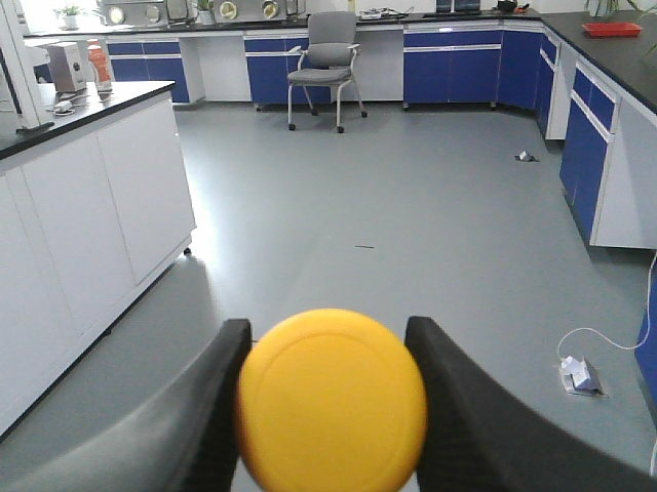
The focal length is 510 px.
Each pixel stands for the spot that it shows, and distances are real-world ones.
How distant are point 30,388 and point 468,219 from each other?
196.0cm

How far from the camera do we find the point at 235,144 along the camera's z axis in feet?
13.122

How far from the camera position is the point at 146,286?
2.066m

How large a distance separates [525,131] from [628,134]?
77.80 inches

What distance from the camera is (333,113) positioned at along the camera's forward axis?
185.47 inches

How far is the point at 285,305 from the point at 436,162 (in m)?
1.815

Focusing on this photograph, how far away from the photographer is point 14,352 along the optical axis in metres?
1.437

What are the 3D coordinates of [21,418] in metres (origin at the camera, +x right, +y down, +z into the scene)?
(-0.889, 0.548, 1.480)

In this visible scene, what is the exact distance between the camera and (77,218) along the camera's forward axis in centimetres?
165.0

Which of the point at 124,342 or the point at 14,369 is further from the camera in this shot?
the point at 124,342

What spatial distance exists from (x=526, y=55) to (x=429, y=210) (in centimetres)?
210.5

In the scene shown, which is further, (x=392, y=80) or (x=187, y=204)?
(x=392, y=80)

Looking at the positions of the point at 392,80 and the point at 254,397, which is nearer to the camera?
the point at 254,397

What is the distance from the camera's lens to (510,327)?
178.2 centimetres

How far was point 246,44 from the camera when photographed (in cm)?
467.5

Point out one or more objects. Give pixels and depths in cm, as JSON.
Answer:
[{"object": "red tray", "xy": [616, 29], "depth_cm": 252.8}, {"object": "dark counter", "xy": [605, 55], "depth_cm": 209.9}, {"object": "yellow switch", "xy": [331, 401], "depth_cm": 9.0}]

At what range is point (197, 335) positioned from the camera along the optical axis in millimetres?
1801

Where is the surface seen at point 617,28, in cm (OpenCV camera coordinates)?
(143.4, -100.5, 254.1)
